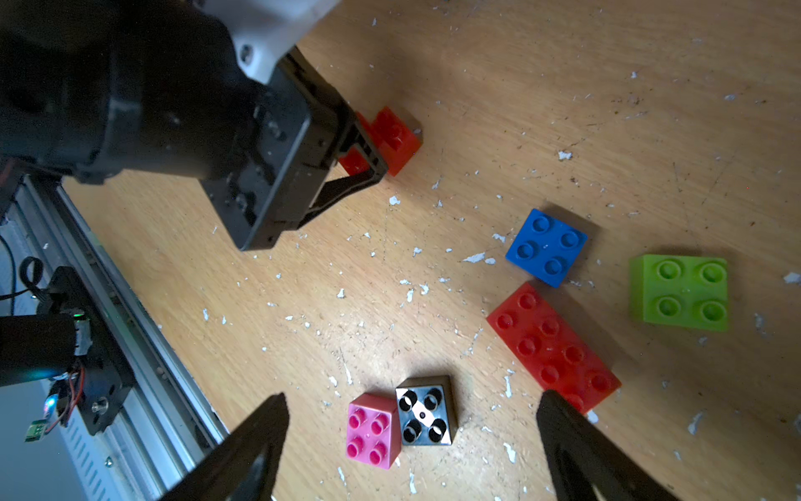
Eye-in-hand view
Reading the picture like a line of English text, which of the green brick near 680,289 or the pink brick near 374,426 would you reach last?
the green brick
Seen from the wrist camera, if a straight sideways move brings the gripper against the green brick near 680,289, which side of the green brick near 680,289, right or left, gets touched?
left
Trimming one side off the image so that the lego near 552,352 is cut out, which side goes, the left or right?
right
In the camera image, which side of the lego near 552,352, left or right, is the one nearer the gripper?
left
